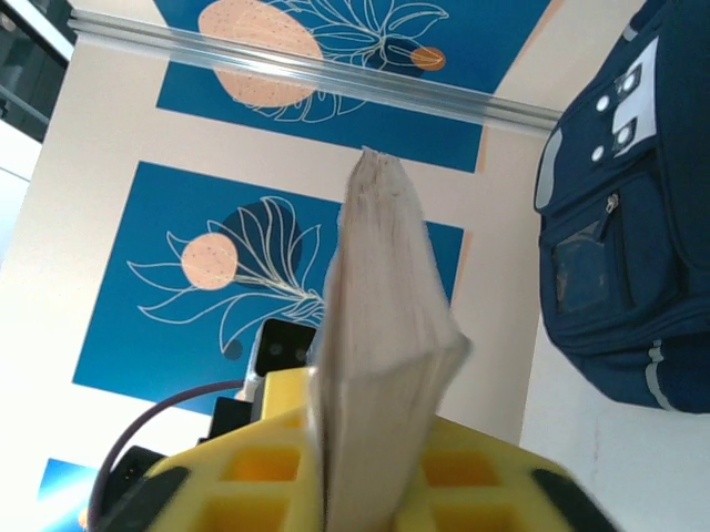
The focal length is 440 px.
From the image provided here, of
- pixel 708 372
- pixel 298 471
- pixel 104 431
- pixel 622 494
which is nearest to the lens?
pixel 298 471

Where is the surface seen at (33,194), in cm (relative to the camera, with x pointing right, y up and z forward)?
(-59.1, 13.3, 79.9)

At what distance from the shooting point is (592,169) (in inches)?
16.54

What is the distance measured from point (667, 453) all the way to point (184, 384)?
675 mm

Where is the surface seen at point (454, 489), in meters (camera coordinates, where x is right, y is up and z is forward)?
(0.014, -0.031, 0.060)

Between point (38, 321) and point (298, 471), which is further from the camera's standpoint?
point (38, 321)

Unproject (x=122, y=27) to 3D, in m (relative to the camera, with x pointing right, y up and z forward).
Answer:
(-0.432, 0.449, 0.810)

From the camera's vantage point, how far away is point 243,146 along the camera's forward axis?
0.808m

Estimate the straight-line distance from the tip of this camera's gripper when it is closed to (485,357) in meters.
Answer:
0.705

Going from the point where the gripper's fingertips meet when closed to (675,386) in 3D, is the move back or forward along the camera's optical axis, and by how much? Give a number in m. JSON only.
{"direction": "forward", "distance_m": 0.237}

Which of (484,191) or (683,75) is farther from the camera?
(484,191)

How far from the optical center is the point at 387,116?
0.819 meters

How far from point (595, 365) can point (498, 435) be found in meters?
0.361

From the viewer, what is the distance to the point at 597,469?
18.10 inches

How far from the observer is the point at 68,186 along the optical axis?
80.0 centimetres

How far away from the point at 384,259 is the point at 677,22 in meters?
0.417

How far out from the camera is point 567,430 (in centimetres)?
53.6

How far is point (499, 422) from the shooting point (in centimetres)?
73.2

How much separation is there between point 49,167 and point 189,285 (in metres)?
0.354

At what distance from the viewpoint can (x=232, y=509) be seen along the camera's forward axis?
5.8 centimetres

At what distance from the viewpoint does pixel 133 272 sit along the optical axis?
0.775m

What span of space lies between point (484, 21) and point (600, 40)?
6.43 inches

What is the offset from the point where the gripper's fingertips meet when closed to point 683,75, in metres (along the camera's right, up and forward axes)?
(0.244, 0.175, 0.227)

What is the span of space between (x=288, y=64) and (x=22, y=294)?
2.094ft

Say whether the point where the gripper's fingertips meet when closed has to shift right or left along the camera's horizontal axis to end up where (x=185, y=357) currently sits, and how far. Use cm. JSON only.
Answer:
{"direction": "left", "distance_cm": 29.0}

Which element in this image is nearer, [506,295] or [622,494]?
[622,494]

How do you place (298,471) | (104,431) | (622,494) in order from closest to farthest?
1. (298,471)
2. (622,494)
3. (104,431)
